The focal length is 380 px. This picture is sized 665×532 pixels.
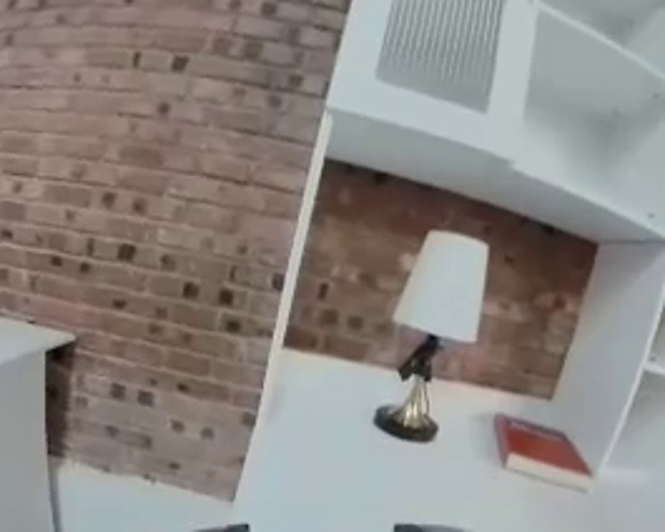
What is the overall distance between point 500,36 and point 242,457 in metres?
1.07

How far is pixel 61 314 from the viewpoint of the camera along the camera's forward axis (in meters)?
0.84

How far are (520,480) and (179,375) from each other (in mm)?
795

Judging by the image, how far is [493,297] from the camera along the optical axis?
3.014ft

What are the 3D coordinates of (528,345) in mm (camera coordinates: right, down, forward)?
(522, 196, 930)

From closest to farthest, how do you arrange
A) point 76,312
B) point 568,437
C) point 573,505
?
point 573,505
point 568,437
point 76,312

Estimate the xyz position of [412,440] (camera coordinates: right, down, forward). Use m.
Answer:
(0.152, 0.319, 0.643)

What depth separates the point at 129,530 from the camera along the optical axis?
2.782ft

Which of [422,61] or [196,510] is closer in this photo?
[422,61]

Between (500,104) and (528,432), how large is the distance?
2.132 ft

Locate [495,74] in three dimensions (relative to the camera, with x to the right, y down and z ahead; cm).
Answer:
(25.8, -31.4, 57.1)

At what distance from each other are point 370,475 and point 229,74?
89.9 centimetres

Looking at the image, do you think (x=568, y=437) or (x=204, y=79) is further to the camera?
(x=204, y=79)

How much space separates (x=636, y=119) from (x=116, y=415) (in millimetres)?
1497

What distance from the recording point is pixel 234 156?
2.849ft

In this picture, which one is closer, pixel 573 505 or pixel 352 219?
pixel 573 505

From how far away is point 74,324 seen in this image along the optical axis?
84.8cm

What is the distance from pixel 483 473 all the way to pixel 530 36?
2.464 ft

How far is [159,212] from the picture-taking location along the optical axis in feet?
2.82

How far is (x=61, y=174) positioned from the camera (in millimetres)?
837

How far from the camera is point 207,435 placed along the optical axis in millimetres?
883

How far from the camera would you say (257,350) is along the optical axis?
2.902 ft

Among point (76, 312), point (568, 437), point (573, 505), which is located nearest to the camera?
point (573, 505)
